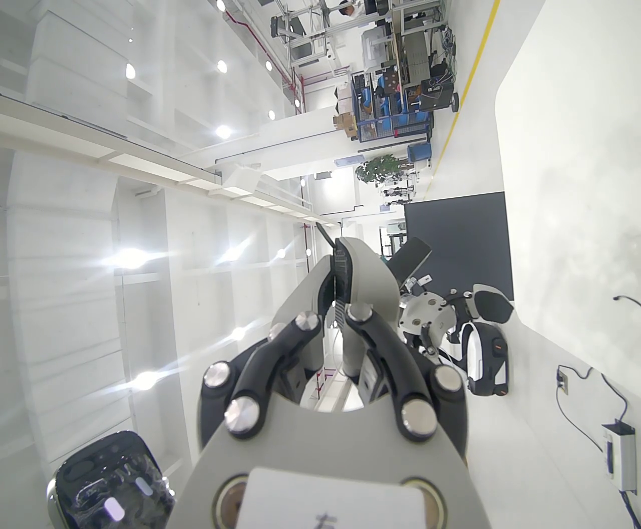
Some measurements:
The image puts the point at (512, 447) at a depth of 2.02 m.
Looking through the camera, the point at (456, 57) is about 2.99 m away.
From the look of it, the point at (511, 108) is 0.54 m from the camera.
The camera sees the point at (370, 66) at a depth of 3.63 m.
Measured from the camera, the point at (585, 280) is 0.36 m away.
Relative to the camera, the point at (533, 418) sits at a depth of 1.69 m.
